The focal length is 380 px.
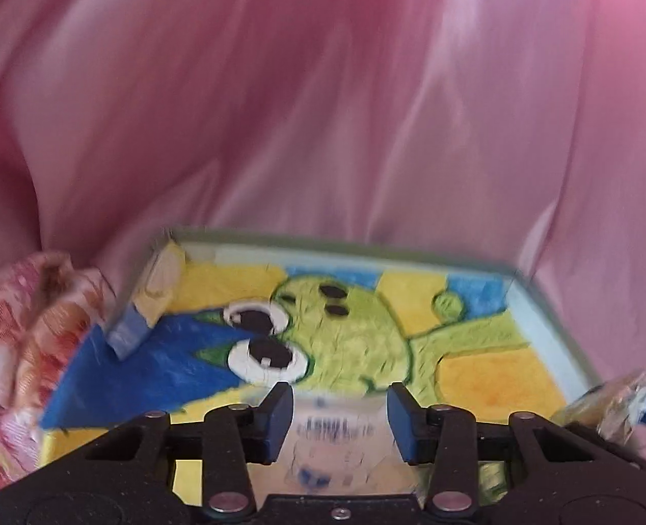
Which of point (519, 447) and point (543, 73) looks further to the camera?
point (543, 73)

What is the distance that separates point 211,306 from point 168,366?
6.8 cm

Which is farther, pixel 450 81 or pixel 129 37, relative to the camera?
pixel 450 81

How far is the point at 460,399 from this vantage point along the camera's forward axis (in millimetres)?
235

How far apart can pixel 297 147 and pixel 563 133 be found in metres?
0.242

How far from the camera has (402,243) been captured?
348mm

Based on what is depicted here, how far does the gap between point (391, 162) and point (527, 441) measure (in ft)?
0.899

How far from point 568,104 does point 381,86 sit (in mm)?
167

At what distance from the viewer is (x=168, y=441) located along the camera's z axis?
8.4cm

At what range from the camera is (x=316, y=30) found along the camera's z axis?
0.337 metres

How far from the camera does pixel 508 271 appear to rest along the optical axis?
0.341 metres

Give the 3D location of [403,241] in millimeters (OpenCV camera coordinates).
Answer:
(74, -20, 347)

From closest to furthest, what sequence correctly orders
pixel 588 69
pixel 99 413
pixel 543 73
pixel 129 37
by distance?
pixel 99 413
pixel 129 37
pixel 543 73
pixel 588 69

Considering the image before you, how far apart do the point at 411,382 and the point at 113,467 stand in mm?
212

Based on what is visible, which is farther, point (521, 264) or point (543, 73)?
point (521, 264)

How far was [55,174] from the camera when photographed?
0.216 meters

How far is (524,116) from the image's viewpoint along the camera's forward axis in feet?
0.880

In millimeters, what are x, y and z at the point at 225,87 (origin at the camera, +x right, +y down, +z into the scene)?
(-95, -171, 335)

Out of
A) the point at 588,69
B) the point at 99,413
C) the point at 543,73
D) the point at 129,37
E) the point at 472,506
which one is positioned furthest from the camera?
the point at 588,69

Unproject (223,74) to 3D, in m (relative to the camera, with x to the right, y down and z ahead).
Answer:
(-0.096, -0.181, 0.325)

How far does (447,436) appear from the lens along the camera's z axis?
82 mm

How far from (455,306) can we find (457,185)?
10.8 cm

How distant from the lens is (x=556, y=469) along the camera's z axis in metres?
0.056
